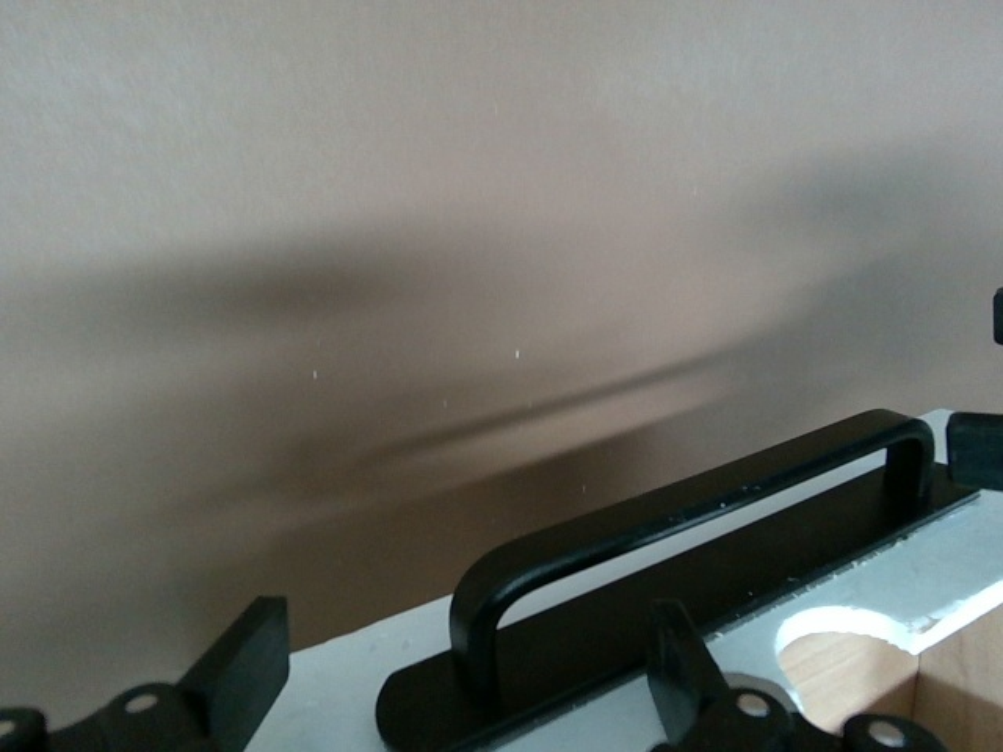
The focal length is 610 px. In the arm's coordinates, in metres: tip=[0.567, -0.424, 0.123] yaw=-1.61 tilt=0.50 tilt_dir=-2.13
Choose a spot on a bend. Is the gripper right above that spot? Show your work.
Bend: pixel (478, 627)
Spot straight below the gripper: (468, 612)
Error right in the picture ~ -0.004 m
Error up in the picture ~ 0.010 m (measured in the arm's xy plane; from this camera angle, the point appears below the landing spot)
Picture right, in the arm's axes = (cos(yaw), sin(yaw)) = (cos(-1.61), sin(-1.61)) = (-0.039, -0.999)
Picture up, in the arm's axes = (-sin(yaw), cos(yaw)) = (0.999, -0.039)
Move = error right * picture right + error up * picture up = -0.004 * (-0.039, -0.999) + 0.010 * (0.999, -0.039) = (0.010, 0.004) m
New position = tip + move = (0.567, -0.424) + (0.010, 0.004) = (0.577, -0.420) m
Distance to move = sqrt(0.010**2 + 0.004**2) = 0.011 m
Lined up (within 0.02 m)? 0.011 < 0.02, so yes
